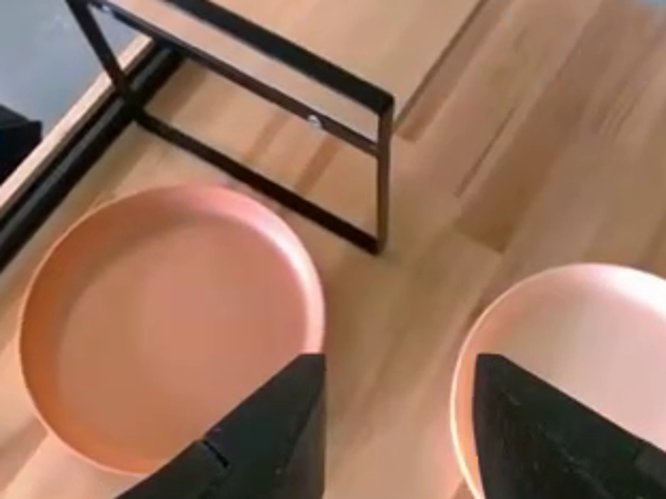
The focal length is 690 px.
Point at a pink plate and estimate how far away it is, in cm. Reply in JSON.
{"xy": [173, 306], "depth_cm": 44.3}
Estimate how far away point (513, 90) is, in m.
0.508
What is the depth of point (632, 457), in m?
0.071
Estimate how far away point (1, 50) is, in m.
1.599
